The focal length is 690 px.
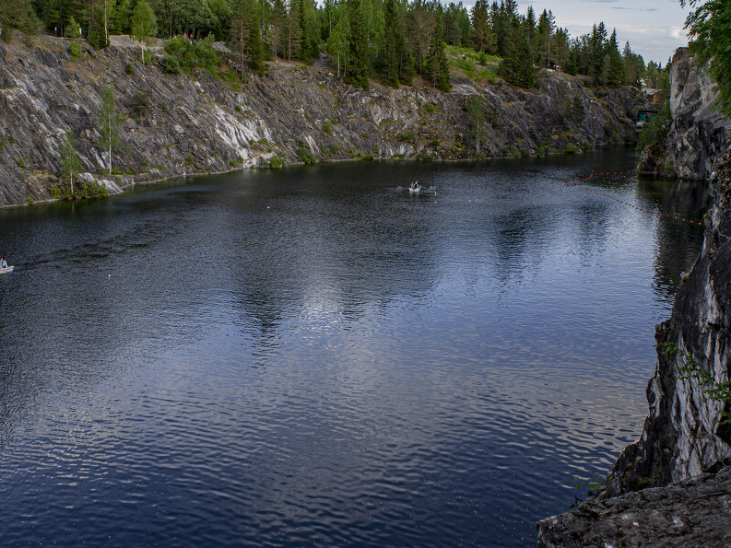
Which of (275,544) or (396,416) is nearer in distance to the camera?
(275,544)

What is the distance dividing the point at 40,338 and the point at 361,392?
2649cm

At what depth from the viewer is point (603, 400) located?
146 ft

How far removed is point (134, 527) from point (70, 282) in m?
41.6

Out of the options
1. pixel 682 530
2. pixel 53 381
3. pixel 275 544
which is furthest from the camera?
pixel 53 381

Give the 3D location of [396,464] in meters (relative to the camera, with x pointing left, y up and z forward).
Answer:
(-1.70, -10.29, 37.17)

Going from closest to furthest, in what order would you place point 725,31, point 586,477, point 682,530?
1. point 682,530
2. point 725,31
3. point 586,477

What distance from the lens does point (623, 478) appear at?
33.7m

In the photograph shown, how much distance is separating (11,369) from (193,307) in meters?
16.9

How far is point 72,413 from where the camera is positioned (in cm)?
4273

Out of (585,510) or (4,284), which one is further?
(4,284)

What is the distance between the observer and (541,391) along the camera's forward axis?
45.6m

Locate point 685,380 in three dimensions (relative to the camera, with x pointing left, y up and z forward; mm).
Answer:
(-13742, -4594, 29298)

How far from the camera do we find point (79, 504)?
33701 mm

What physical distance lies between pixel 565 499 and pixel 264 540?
14.9 metres

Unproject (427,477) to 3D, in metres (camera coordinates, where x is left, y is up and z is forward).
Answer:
(-3.24, -10.64, 35.98)

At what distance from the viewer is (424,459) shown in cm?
3770

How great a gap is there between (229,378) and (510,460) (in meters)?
20.6

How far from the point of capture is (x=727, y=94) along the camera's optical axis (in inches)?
1022

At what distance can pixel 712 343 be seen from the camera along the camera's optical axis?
27.9 metres

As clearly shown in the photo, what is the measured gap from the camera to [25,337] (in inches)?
2130

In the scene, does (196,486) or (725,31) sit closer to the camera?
(725,31)

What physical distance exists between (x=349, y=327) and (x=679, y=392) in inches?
1232
